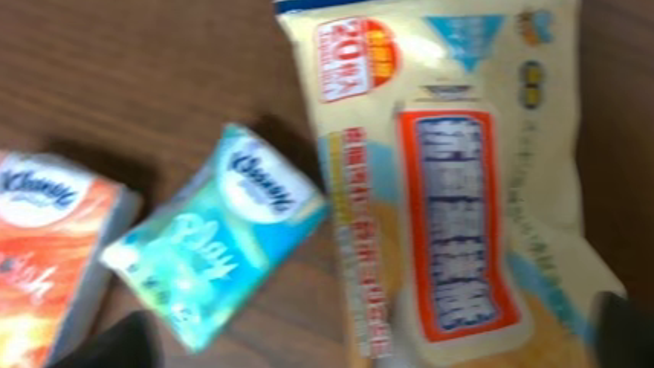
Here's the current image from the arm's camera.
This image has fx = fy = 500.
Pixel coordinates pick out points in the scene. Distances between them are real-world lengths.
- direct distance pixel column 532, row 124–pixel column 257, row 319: 139 millimetres
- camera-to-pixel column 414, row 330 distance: 165 millimetres
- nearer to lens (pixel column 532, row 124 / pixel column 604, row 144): Pixel column 532, row 124
